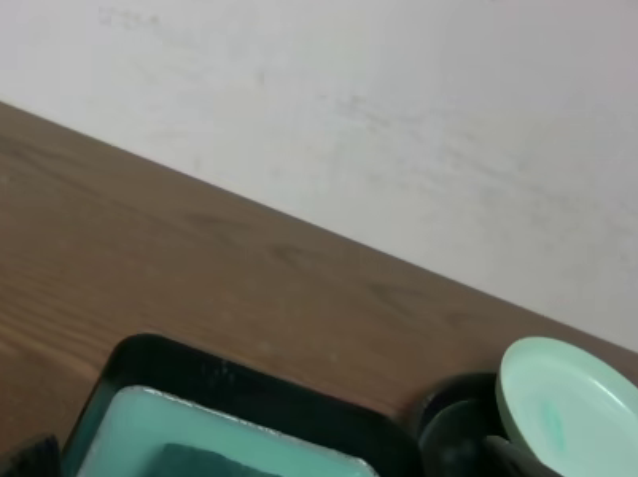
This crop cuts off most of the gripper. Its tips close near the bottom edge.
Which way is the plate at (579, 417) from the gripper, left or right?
Right
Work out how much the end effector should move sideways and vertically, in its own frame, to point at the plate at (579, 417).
Right 270 millimetres, then down 230 millimetres
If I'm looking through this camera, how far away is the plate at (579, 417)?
About 443 millimetres
